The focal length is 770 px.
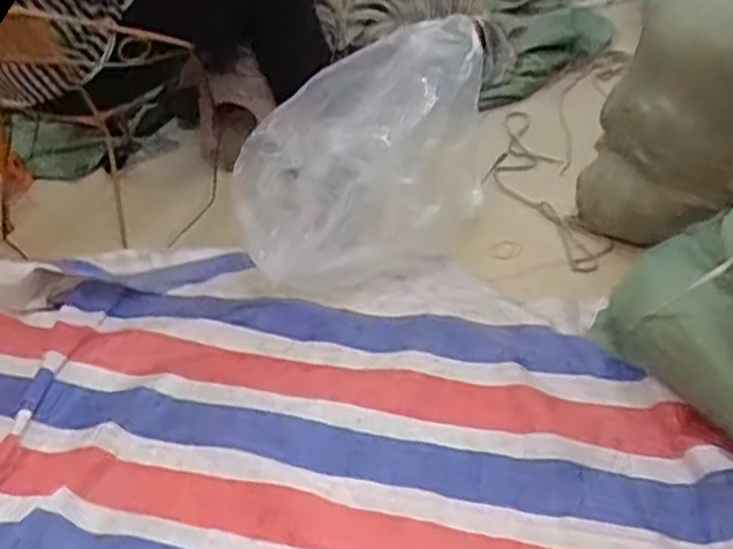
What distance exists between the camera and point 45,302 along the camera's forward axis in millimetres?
1275

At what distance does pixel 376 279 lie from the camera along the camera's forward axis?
1.227m

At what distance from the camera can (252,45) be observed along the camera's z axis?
146.9cm

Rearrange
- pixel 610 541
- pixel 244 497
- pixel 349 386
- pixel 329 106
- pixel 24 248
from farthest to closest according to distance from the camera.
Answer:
1. pixel 24 248
2. pixel 329 106
3. pixel 349 386
4. pixel 244 497
5. pixel 610 541

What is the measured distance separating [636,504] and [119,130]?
1304 millimetres

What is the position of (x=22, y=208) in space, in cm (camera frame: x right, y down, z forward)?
(-69.1, -13.3, 155.2)

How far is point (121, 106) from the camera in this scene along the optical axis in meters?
1.675

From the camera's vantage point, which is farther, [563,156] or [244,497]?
[563,156]

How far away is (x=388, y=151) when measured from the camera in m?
1.154

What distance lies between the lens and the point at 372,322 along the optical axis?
1194 millimetres

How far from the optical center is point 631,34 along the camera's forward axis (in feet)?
6.195

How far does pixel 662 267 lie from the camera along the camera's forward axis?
40.45 inches

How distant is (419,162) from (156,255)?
18.54 inches

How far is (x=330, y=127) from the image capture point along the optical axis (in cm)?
124.7

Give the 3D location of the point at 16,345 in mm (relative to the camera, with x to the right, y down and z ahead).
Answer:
(-573, 116, 1268)

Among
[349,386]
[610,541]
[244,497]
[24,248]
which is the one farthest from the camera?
[24,248]

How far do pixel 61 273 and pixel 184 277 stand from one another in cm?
19.6

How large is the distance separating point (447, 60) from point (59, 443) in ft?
2.504

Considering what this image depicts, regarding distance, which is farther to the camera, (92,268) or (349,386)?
(92,268)

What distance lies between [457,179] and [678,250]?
1.350ft

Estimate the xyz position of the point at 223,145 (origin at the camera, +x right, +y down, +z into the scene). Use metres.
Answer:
(-0.288, -0.259, 1.556)

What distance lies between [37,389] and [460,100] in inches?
30.86

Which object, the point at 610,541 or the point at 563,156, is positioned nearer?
the point at 610,541
